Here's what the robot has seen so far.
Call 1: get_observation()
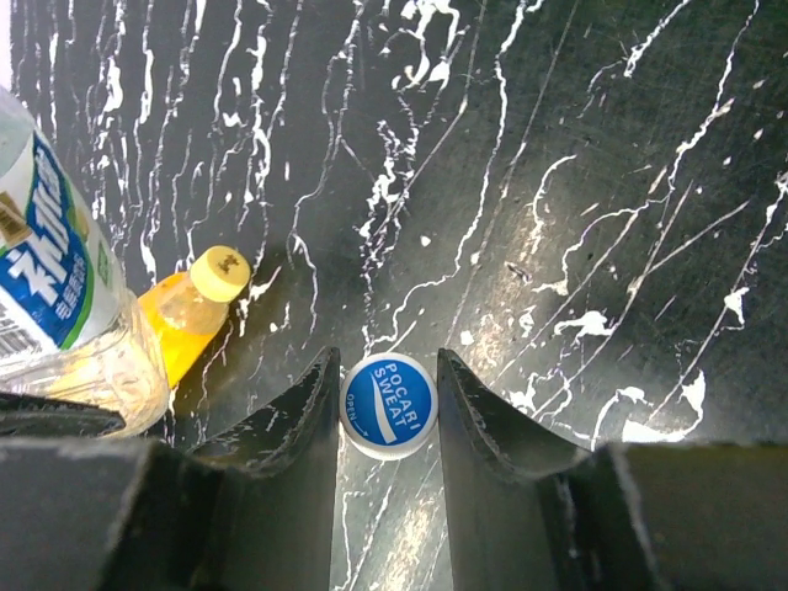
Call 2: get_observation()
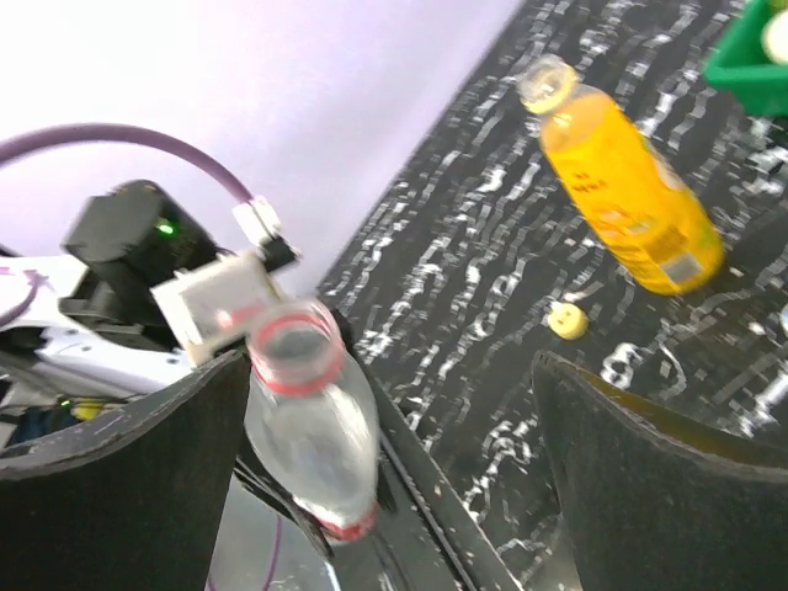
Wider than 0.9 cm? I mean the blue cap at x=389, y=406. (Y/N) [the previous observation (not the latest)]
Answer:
Y.
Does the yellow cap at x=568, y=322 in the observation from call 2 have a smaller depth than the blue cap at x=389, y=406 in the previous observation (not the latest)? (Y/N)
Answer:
N.
